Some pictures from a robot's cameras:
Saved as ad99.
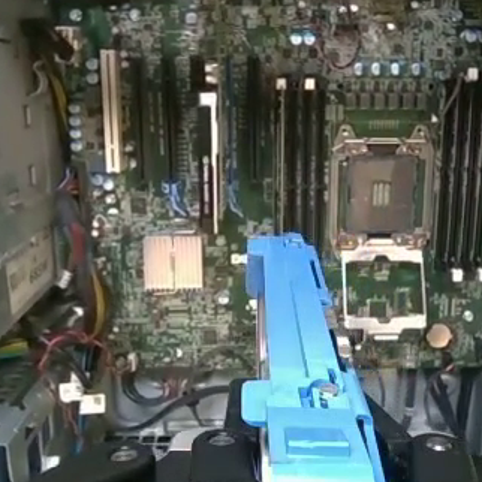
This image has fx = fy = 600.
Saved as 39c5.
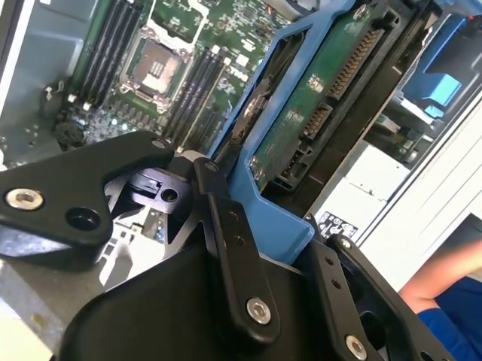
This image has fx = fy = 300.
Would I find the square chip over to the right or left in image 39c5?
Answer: Left
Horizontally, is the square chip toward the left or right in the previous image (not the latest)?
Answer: Right
